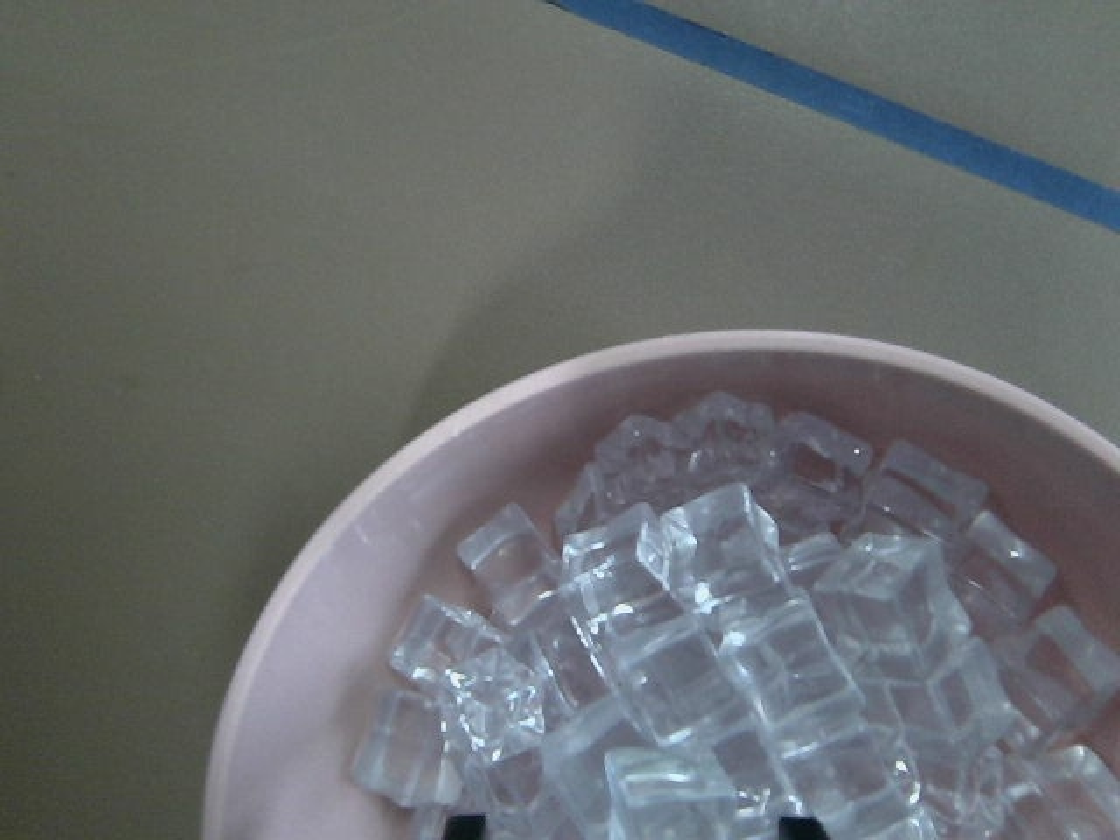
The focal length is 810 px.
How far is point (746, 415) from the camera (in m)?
0.19
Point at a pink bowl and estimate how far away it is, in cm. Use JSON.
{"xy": [308, 678], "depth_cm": 17.3}
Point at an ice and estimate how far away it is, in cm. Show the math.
Location: (667, 795)
Endpoints: (611, 793), (734, 793)
Size in the image = 734 − 611 = 123 px
Physical size ≈ 2.7 cm
Distance from the camera = focal length × physical size ÷ size in the image = 810 × 2.7 ÷ 123 = 17.8 cm
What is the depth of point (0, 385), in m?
0.25
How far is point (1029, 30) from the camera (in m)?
0.22
